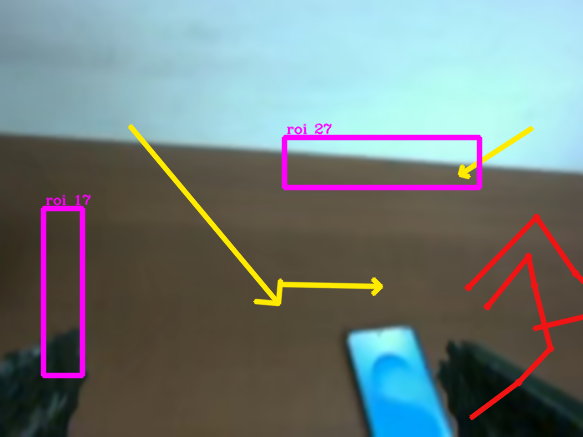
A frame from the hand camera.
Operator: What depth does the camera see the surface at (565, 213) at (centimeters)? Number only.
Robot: 59.9
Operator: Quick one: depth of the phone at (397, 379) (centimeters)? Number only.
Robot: 39.6
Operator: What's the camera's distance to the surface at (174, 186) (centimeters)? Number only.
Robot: 52.8
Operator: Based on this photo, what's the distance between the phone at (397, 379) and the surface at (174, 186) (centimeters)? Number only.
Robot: 35.9
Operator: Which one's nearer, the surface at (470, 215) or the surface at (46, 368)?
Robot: surface at (46, 368)
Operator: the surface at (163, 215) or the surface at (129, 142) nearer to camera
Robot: surface at (163, 215)
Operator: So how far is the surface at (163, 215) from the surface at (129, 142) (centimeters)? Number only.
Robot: 15.3
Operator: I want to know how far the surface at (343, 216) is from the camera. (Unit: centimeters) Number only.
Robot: 53.3
